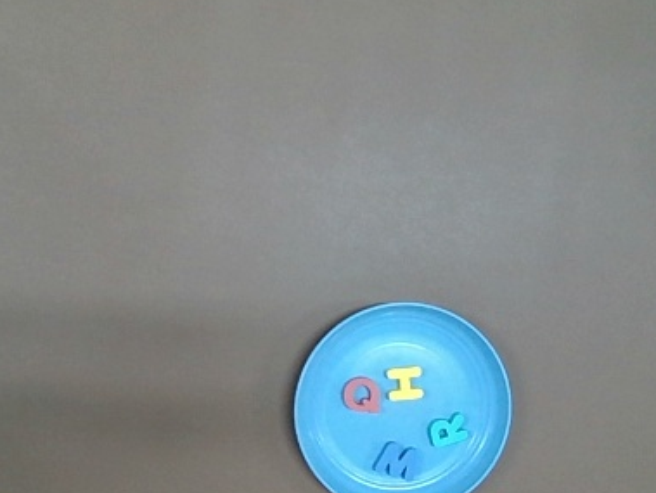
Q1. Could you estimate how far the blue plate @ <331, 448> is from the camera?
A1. 61 centimeters

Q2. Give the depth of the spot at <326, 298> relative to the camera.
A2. 62 centimeters

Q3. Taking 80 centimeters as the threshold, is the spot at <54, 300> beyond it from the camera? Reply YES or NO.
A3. NO

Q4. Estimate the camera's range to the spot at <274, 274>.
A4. 61 centimeters

